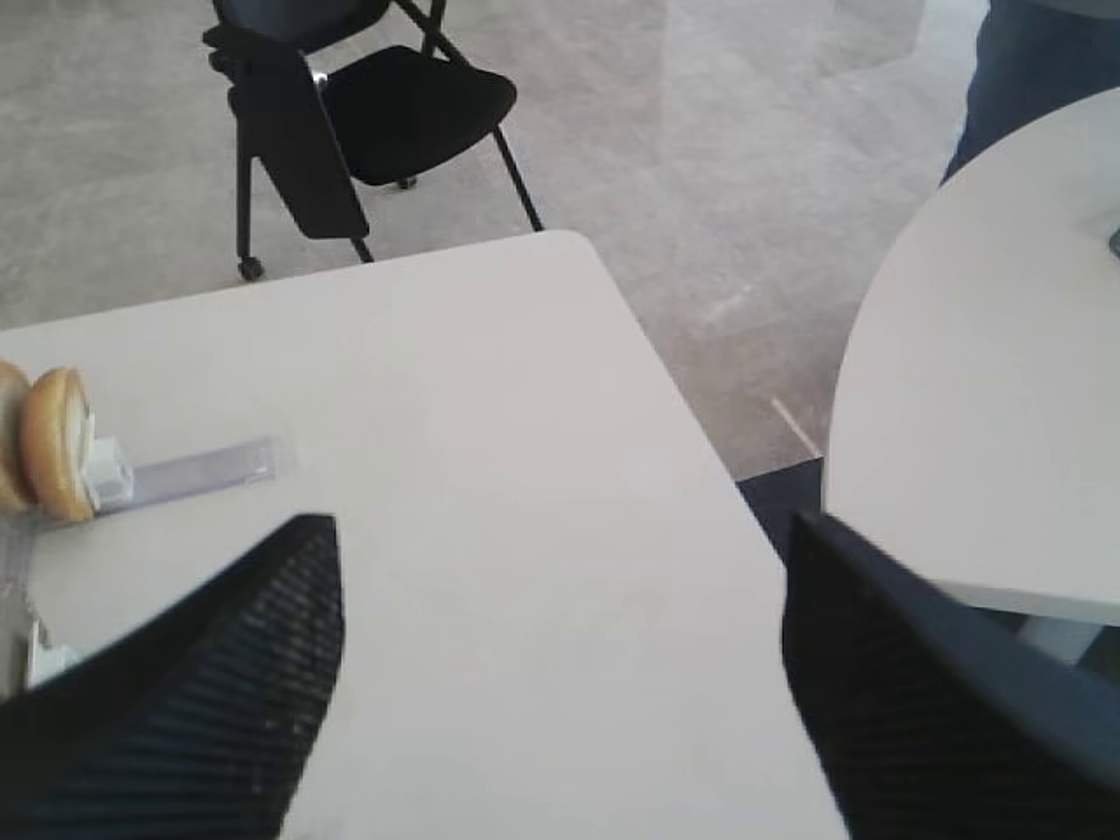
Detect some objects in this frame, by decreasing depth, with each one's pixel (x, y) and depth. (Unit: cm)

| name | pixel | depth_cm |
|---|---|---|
| black chair | [398, 114] | 184.3 |
| white round table | [975, 436] | 67.2 |
| bread bun | [16, 496] | 49.4 |
| bread bun | [55, 420] | 48.9 |

